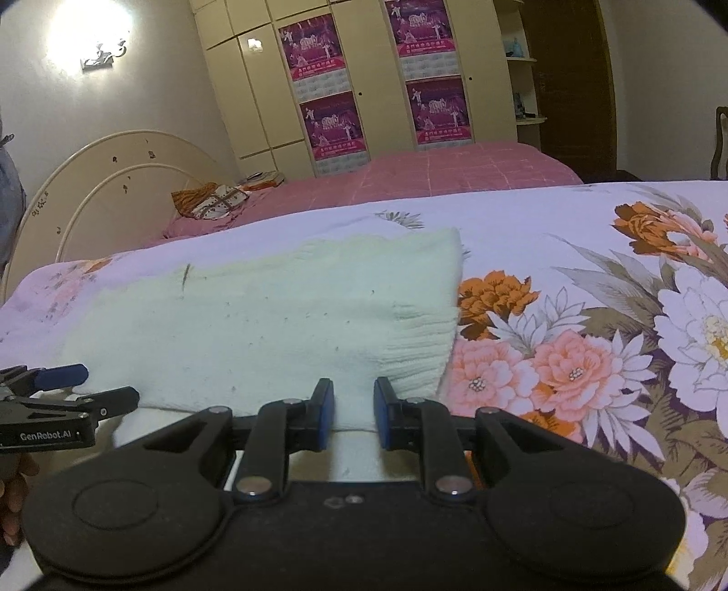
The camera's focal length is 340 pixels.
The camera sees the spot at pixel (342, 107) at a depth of 207.8 centimetres.
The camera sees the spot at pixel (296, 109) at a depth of 210.9 centimetres.
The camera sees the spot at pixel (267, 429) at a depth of 8.1 centimetres.
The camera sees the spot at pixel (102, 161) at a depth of 111.9 centimetres.
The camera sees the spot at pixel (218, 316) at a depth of 24.7 centimetres.
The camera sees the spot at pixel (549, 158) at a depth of 127.7 centimetres.
